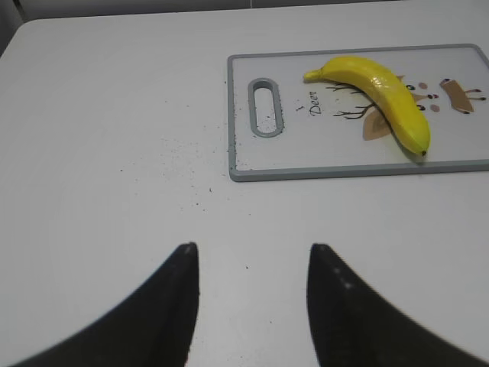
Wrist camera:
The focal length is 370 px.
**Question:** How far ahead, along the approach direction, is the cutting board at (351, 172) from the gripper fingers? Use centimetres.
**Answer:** About 28.3 cm.

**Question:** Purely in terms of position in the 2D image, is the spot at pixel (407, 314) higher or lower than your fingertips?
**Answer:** Lower.

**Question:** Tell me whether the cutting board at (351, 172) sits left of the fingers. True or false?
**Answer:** False.

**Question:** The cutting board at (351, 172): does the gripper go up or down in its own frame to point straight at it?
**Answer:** Down.

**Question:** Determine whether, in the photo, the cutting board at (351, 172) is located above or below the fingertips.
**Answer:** Above.

